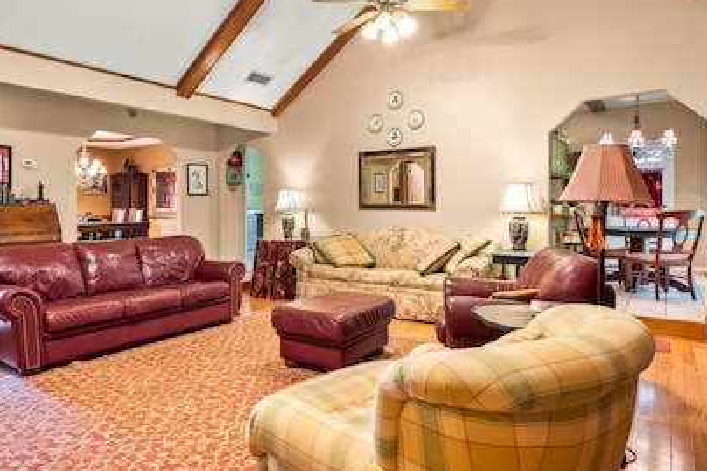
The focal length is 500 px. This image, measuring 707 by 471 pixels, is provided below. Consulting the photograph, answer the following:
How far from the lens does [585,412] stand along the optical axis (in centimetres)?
128

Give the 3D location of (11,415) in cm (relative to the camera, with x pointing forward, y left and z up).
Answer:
(276, 197, -103)

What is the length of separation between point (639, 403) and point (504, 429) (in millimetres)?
2551

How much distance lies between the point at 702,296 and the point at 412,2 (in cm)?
459

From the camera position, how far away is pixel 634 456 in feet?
8.61

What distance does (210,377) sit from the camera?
344 cm

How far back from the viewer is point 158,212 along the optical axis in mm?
10250

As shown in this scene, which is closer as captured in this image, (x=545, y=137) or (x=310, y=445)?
(x=310, y=445)

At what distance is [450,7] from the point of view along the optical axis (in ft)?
13.0

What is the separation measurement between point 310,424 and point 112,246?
11.7 ft

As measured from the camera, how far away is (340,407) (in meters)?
1.76

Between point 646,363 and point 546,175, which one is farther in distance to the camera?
point 546,175

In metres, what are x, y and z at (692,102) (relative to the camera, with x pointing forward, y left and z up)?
(4.68, -2.99, 1.21)

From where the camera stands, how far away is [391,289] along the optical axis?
5.35m

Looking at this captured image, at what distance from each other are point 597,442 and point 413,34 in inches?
213

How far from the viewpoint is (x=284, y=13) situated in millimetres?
5523

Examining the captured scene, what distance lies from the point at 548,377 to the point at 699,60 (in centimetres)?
469

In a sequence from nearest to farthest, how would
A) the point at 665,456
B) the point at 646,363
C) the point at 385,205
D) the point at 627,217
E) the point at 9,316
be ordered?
the point at 646,363
the point at 665,456
the point at 9,316
the point at 385,205
the point at 627,217

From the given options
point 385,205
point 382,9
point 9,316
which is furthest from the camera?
point 385,205

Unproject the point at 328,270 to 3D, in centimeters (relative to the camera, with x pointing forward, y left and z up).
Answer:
(573, 32, -38)

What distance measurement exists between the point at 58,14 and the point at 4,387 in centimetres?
317

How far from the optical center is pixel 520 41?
536cm

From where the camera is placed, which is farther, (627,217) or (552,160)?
(627,217)
